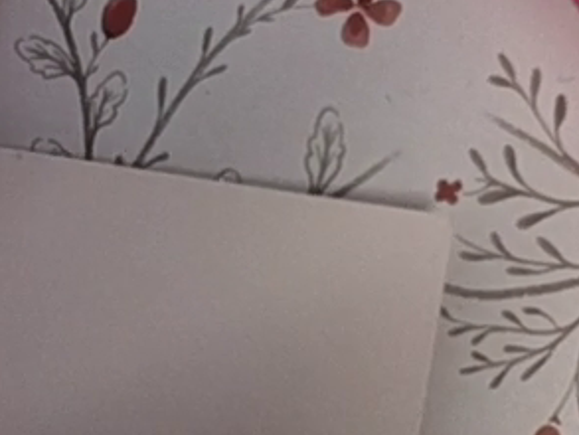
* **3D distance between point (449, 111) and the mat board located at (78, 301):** 0.063 m
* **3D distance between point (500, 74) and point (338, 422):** 0.057 m
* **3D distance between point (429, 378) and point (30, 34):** 0.084 m
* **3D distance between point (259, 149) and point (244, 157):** 0.003 m
